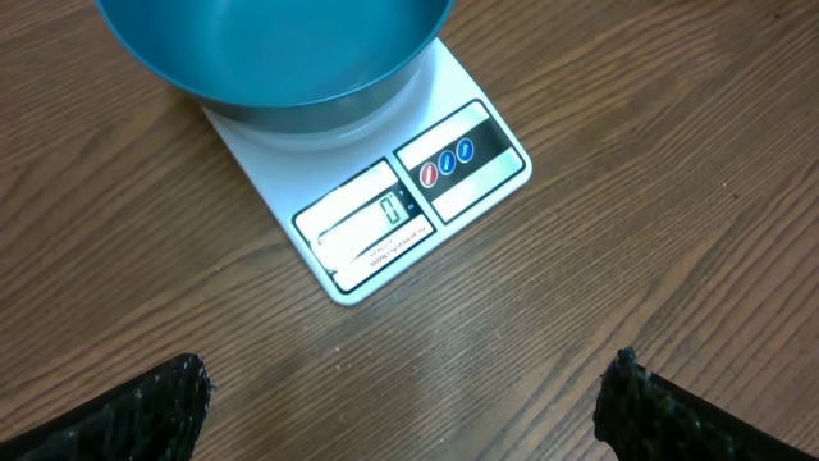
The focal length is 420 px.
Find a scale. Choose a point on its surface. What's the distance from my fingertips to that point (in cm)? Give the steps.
Where the fingertips would meet: pixel (407, 378), depth ≈ 9.5 cm
Scale: pixel (374, 186), depth ≈ 24.9 cm
Ahead = object depth − fingertip depth = 24.9 − 9.5 = 15.4 cm
Right of the fingertips ≈ -2.1 cm
Down from the fingertips ≈ -6.1 cm
Total distance = √(ahead² + right² + down²) = √(15.4² + (-2.1)² + (-6.1)²) = 16.7 cm
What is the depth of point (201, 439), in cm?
22.9
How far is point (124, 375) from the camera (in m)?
0.234
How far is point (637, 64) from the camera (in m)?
0.308
